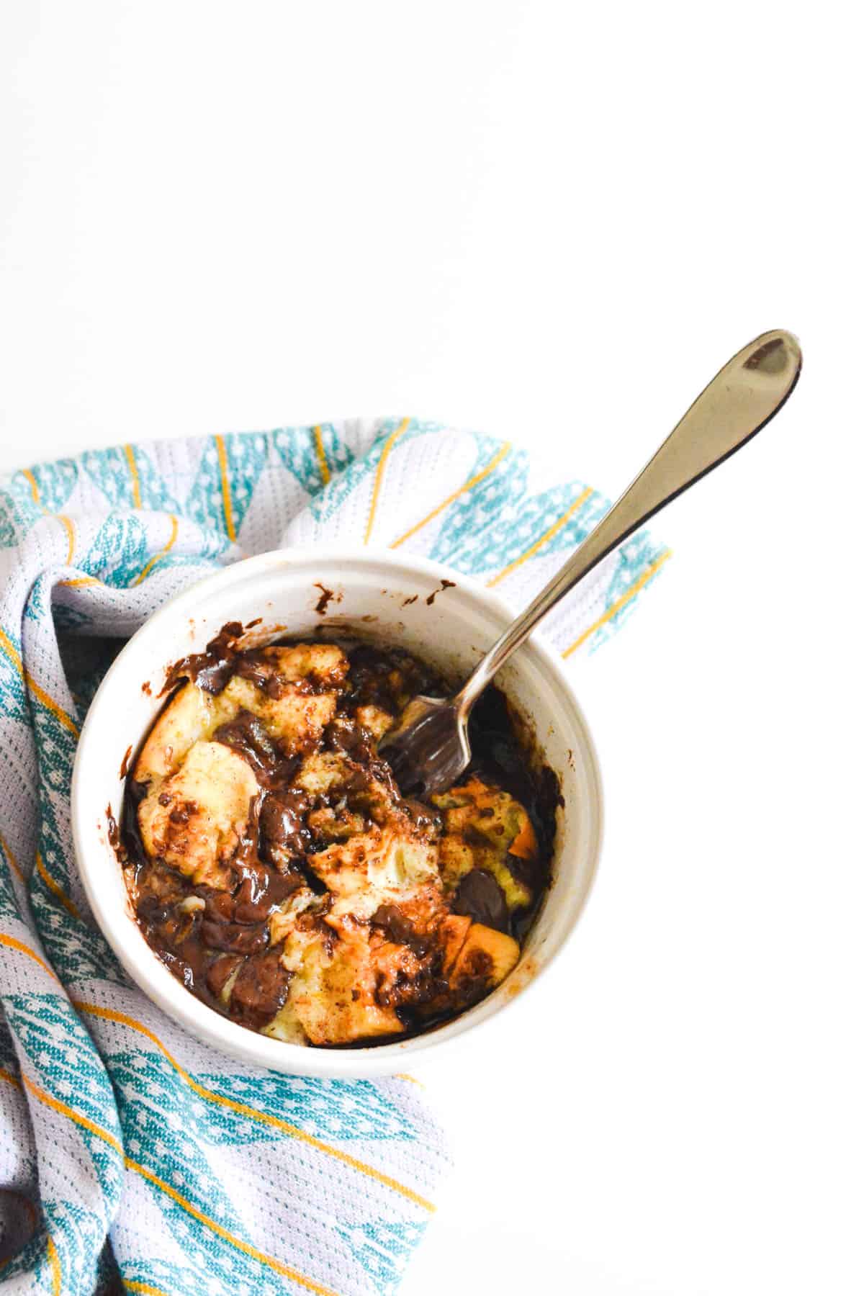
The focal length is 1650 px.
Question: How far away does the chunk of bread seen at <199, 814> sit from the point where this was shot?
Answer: 13.3 inches.

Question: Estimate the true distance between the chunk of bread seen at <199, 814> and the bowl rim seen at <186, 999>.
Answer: 1.5 inches.

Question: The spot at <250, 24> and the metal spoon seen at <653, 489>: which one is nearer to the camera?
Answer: The metal spoon seen at <653, 489>.

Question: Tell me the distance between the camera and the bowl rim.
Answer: 12.5 inches.

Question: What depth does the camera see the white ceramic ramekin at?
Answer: 14.1 inches.

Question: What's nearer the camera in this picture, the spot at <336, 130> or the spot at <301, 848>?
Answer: The spot at <301, 848>.

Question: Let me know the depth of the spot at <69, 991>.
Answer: 13.8 inches.

